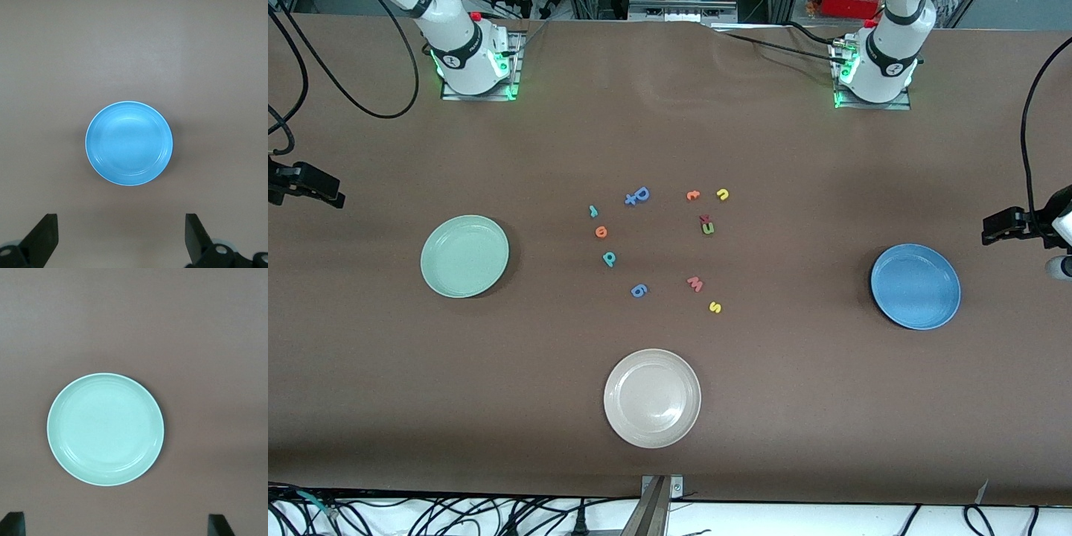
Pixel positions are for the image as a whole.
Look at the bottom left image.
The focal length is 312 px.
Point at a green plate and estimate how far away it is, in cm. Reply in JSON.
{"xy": [106, 430], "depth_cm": 54.6}
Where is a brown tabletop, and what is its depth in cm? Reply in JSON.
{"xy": [266, 335], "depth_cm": 51.1}
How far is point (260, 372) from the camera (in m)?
0.523
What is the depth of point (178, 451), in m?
0.554
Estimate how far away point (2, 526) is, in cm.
13.2
